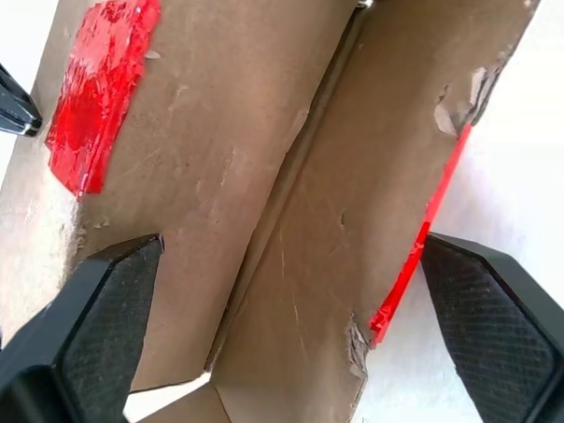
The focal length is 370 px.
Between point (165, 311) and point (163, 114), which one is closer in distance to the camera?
point (163, 114)

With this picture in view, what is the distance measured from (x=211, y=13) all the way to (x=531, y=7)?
0.067 meters

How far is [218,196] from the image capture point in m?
0.114

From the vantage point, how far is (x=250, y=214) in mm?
130

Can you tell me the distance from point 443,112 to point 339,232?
0.127 feet

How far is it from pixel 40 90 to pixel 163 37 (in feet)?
0.270

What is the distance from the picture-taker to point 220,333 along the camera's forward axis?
14.3 cm

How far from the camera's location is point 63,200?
0.297 ft

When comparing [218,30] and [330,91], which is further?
[330,91]

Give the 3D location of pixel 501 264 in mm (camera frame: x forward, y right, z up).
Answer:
(73, 44, -11)

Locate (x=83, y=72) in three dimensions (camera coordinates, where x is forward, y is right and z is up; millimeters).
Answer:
(96, -53, 37)

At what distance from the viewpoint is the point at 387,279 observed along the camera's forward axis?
0.083m

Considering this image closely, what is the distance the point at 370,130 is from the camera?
0.334 ft

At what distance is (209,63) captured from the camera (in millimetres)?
93

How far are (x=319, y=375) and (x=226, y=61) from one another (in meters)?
0.085

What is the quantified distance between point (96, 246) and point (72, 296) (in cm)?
2.7

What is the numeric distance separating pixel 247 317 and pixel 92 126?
0.272 feet

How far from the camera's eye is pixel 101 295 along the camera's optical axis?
66 mm

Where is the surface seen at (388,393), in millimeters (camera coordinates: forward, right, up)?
(104, 31, -52)

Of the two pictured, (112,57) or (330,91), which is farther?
(330,91)

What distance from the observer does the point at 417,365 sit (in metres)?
0.099
